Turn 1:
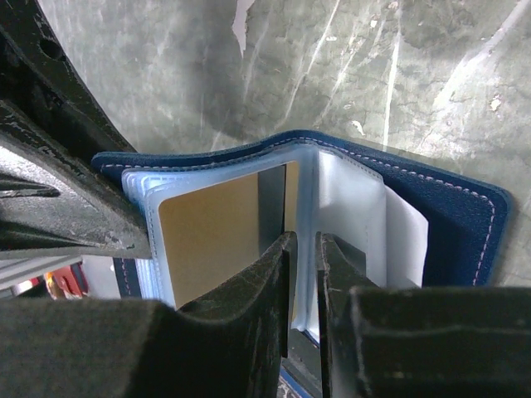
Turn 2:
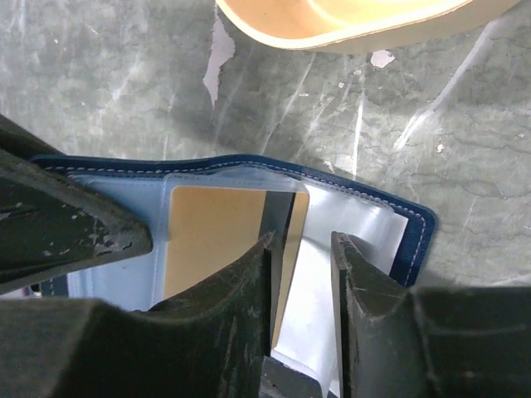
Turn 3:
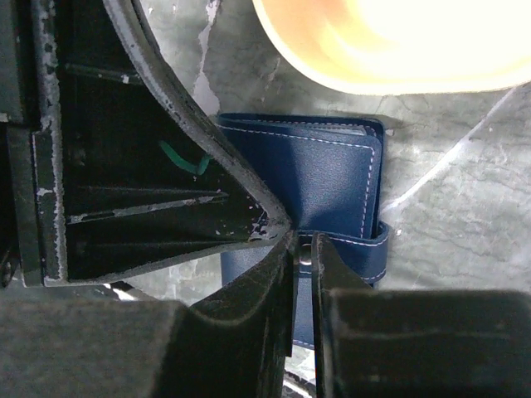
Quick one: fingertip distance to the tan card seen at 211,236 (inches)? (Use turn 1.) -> The tan card seen at 211,236 sits 1.5 in from the gripper's fingertips.
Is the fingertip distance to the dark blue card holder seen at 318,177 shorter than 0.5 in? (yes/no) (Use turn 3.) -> no
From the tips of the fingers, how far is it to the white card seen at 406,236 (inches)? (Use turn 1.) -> The gap from the gripper tips to the white card seen at 406,236 is around 1.8 in.
